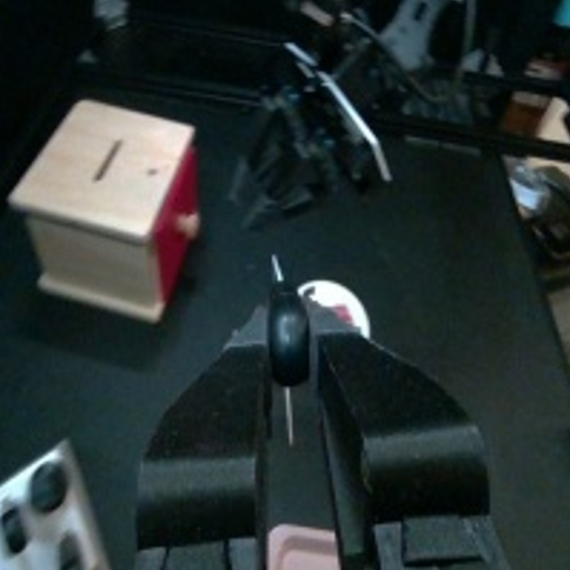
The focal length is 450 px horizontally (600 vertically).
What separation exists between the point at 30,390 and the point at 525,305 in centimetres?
61.2

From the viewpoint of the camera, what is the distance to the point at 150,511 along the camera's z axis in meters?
0.071

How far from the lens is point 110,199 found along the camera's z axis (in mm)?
464

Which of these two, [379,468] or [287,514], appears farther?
[287,514]

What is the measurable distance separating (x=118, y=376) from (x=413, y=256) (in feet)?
1.320

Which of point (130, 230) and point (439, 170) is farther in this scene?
point (439, 170)

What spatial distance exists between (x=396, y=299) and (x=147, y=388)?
12.58 inches

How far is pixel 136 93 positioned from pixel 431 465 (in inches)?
31.51

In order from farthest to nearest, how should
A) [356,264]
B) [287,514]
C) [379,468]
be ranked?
[356,264] > [287,514] > [379,468]

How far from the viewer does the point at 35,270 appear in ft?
1.815

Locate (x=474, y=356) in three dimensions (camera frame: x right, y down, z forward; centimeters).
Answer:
(23.3, 6.6, 55.8)

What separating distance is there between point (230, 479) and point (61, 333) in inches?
19.68

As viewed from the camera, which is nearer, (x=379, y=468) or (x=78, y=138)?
(x=379, y=468)

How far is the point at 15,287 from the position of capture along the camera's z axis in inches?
21.07

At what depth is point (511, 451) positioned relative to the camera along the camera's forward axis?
0.500 m

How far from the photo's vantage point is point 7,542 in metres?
0.346

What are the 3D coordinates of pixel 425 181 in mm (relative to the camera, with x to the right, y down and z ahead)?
(225, -124, 716)

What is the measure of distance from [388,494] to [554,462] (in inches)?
20.55

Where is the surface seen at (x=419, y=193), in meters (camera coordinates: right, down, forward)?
(0.211, -0.108, 0.702)

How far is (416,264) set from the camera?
62.4 centimetres

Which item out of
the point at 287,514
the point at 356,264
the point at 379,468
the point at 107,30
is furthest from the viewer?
the point at 107,30

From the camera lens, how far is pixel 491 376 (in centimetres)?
54.5

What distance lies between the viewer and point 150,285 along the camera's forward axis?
19.67 inches
